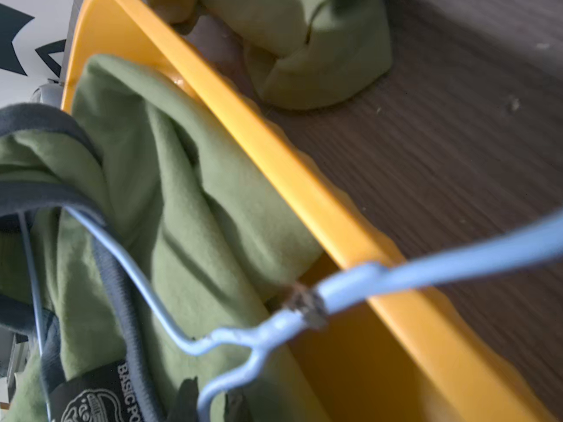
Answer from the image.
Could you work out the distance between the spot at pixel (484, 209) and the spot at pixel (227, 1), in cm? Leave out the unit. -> 13.7
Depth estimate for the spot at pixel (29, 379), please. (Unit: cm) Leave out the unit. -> 12.0
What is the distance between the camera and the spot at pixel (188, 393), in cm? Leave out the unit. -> 7.8
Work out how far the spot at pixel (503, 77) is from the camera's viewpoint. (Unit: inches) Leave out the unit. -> 4.3
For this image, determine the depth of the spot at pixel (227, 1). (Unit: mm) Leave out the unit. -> 147
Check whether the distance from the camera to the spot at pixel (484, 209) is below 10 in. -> Yep.
